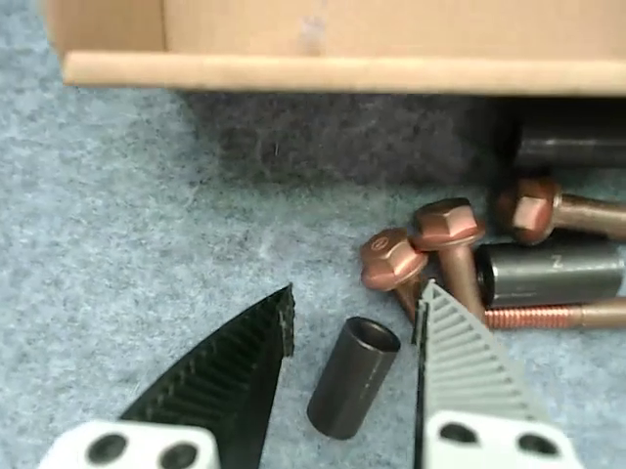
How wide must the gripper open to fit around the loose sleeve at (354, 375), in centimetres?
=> 1.7 cm.
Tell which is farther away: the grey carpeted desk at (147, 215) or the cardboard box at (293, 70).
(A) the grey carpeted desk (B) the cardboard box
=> A
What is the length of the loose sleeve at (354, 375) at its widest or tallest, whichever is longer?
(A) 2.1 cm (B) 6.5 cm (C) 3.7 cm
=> C
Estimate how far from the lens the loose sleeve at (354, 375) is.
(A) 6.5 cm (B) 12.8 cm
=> B
